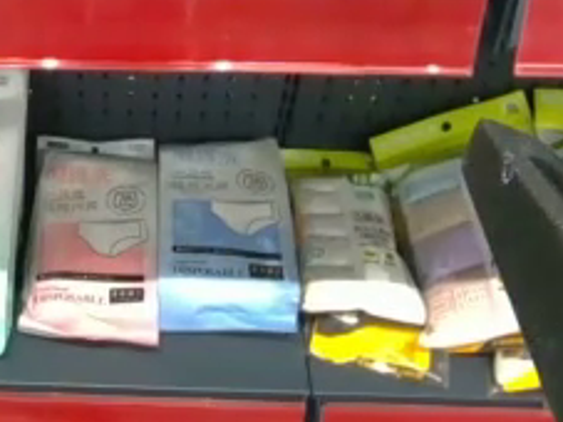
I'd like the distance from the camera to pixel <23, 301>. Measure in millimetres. Maybe 668 millimetres.
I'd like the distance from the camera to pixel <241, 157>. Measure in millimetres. Maybe 792 millimetres.
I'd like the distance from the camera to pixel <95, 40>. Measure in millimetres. Maybe 348 millimetres.
